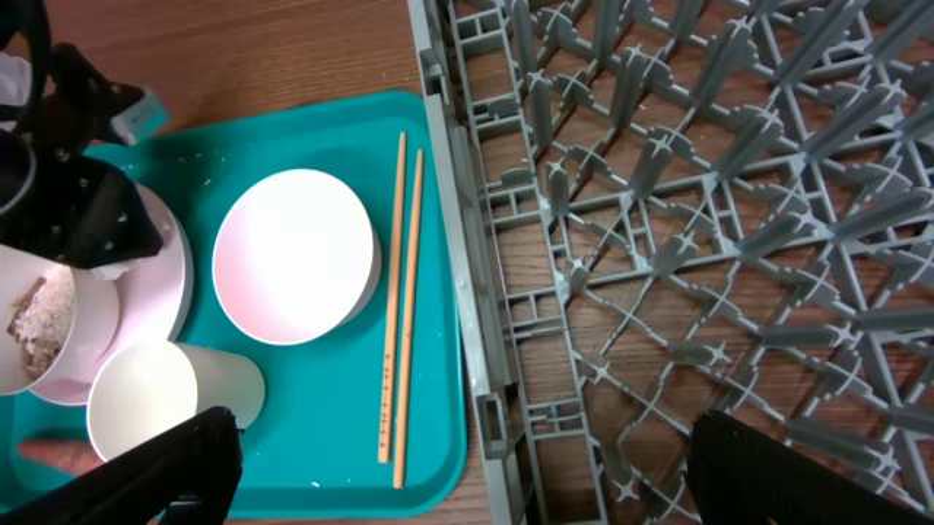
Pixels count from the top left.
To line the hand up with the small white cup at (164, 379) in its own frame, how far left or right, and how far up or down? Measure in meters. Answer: 0.181 left and 0.112 down
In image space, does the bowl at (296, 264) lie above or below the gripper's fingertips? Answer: above
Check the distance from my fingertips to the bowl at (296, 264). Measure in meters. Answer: 0.293
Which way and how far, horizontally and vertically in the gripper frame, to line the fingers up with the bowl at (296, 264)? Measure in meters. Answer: 0.127 left and 0.080 down
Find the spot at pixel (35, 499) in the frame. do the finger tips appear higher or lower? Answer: higher
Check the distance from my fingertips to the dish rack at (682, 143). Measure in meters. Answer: 0.266
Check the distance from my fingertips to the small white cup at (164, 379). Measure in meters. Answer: 0.263
